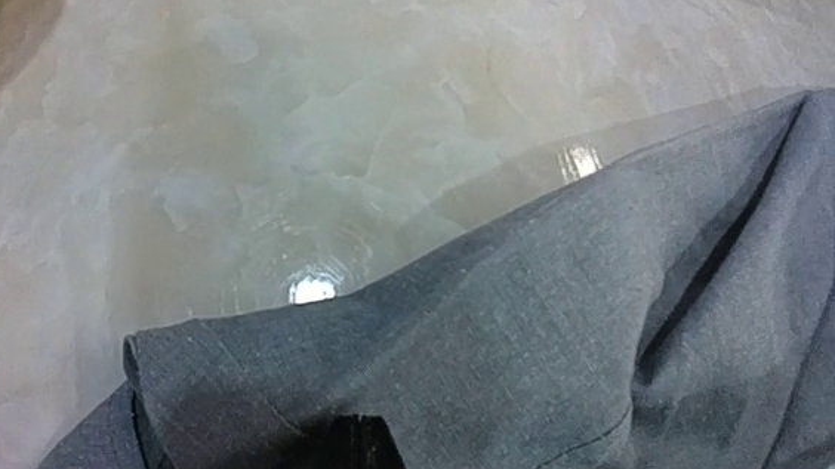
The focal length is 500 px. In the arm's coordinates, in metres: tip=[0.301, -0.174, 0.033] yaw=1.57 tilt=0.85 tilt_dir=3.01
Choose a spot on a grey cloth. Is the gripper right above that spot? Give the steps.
Grey cloth: at (554, 320)
Where the gripper would land: (340, 426)
Error right in the image ≈ 0.045 m
Error up in the image ≈ 0.024 m
Image right, in the arm's axes = (cos(yaw), sin(yaw)) = (cos(1.57), sin(1.57)) = (0.001, 1.000)
Image up, in the arm's axes = (-sin(yaw), cos(yaw)) = (-1.000, 0.001)
Move = error right × image right + error up × image up = 0.045 × (0.001, 1.000) + 0.024 × (-1.000, 0.001) = (-0.024, 0.045) m
Goal = tip + move = (0.301, -0.174) + (-0.024, 0.045) = (0.277, -0.129) m
Length of the move = √((-0.024)² + 0.045²) = 0.051 m
Lined up (within 0.02 m)? 0.051 ≥ 0.02, so no
